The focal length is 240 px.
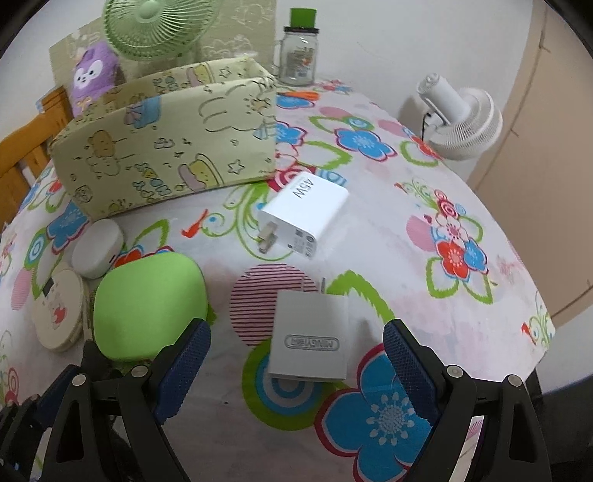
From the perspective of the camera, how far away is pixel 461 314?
0.145m

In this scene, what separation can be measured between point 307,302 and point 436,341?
0.099 meters

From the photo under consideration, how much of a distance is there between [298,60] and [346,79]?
0.258m

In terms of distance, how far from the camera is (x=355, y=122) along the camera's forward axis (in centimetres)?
32.5

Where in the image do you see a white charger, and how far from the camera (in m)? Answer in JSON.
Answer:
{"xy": [309, 336], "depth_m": 0.110}

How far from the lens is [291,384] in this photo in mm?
115

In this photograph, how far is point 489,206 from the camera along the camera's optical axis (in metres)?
0.931

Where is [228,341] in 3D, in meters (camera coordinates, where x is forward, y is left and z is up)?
(0.128, 0.040, -0.059)

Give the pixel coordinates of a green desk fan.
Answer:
[153, 23]

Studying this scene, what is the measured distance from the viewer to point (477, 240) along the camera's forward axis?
19.5 cm

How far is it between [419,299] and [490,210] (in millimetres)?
1215

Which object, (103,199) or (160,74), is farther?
(160,74)

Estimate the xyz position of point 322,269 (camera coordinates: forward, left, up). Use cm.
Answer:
(16.4, -1.8, -1.9)

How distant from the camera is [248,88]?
13.8 centimetres

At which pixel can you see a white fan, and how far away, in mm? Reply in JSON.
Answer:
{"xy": [459, 116], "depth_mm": 510}

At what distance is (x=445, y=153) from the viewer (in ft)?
1.928

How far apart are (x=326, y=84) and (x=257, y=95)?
42.3cm

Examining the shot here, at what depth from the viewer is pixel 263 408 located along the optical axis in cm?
10.5

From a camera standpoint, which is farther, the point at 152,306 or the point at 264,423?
the point at 152,306

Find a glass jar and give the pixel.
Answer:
[298,58]

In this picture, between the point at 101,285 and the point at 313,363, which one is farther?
the point at 101,285
